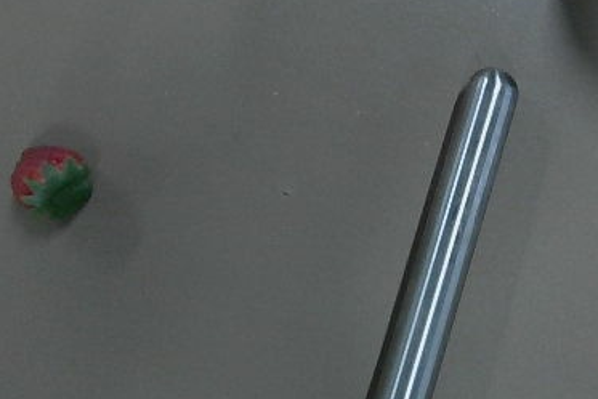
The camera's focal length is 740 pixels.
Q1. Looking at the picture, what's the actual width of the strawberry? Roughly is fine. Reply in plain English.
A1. 3cm

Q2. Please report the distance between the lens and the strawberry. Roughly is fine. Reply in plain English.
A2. Maybe 32cm.

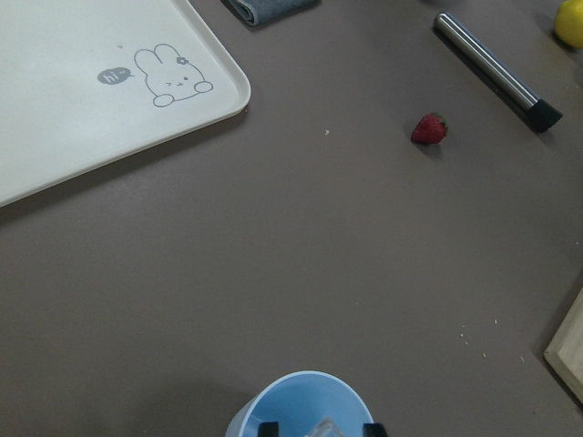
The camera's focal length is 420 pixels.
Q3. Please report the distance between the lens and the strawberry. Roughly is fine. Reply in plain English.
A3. Maybe 44cm.

